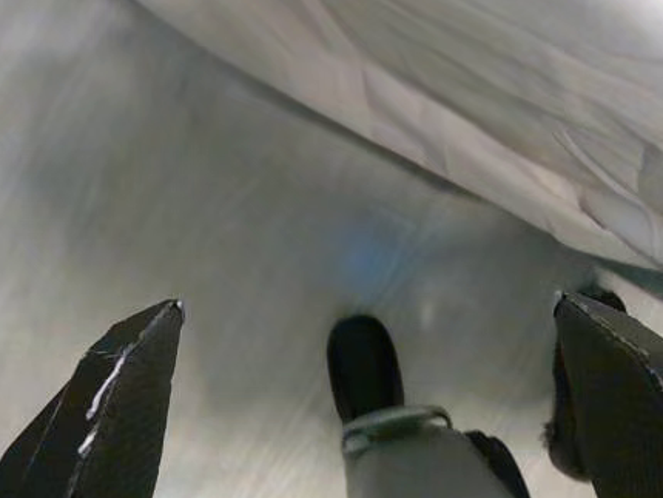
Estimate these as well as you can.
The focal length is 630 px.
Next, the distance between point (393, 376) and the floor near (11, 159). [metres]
I get 0.44 meters.
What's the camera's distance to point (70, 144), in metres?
Around 0.63 meters.
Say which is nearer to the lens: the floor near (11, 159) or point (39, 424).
point (39, 424)
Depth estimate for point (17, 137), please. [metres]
Estimated at 0.63 meters.
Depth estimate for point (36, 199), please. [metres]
Somewhere near 0.63 meters.
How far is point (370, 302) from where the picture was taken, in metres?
It's roughly 0.64 meters from the lens.
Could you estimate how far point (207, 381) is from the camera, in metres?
About 0.64 meters.
